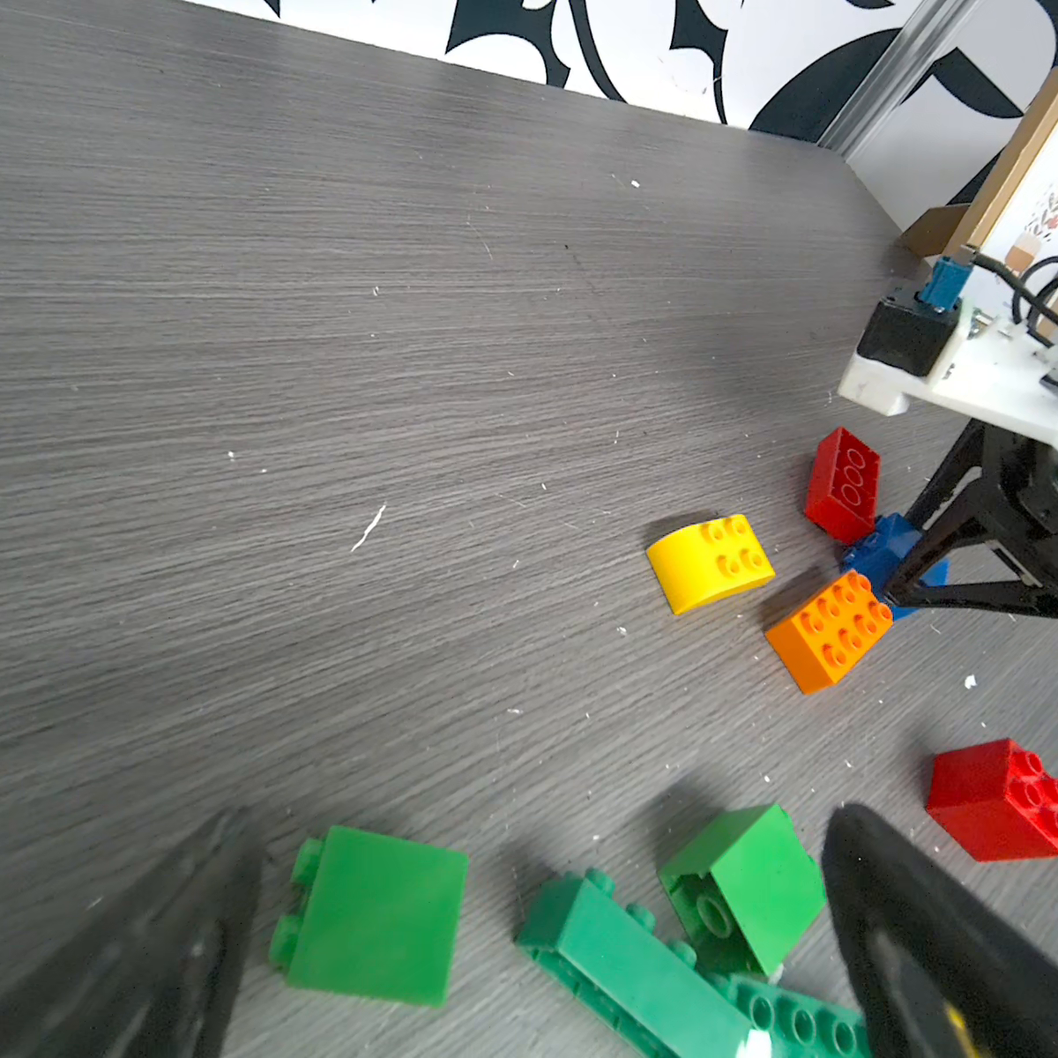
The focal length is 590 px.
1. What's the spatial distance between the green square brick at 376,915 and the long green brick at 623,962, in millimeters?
71
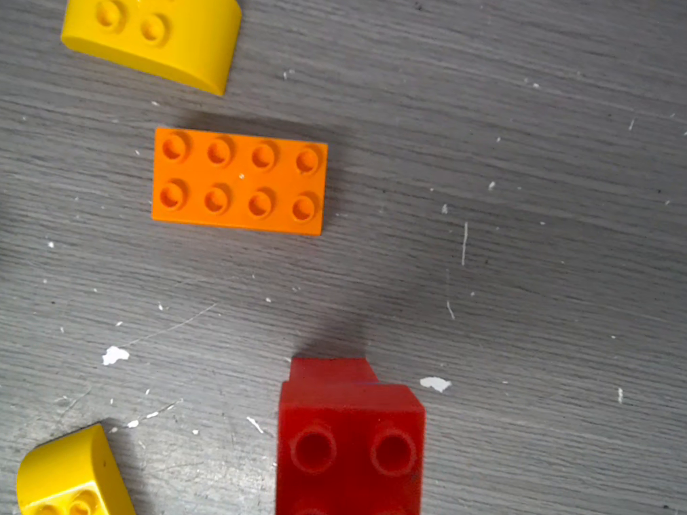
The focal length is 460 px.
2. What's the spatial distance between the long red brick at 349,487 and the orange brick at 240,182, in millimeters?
109
